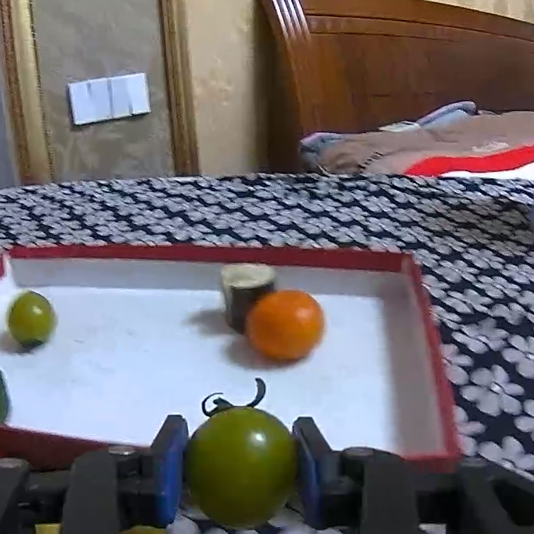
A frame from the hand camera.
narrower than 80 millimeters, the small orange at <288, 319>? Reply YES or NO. YES.
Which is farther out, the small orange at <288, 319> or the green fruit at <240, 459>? small orange
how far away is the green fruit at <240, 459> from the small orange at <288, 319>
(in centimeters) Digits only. 17.4
